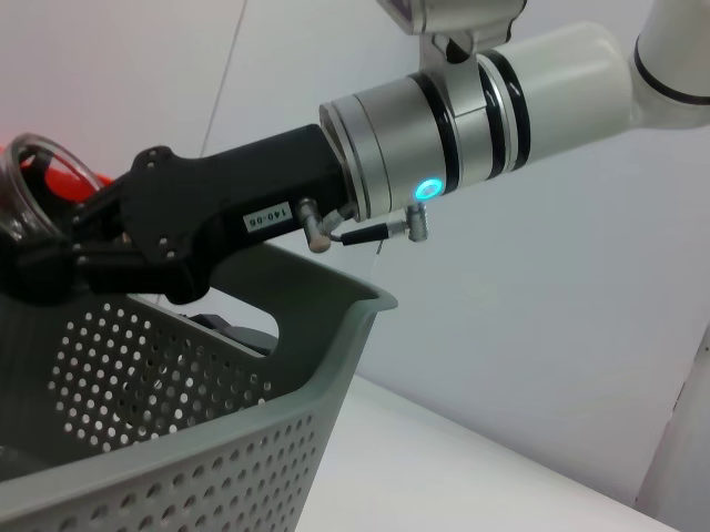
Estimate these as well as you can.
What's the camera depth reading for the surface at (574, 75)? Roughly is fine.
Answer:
I'd say 30 cm.
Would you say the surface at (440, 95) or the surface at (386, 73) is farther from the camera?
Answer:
The surface at (386, 73) lies farther out.
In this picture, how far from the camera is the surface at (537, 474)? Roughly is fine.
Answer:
I'd say 73 cm.
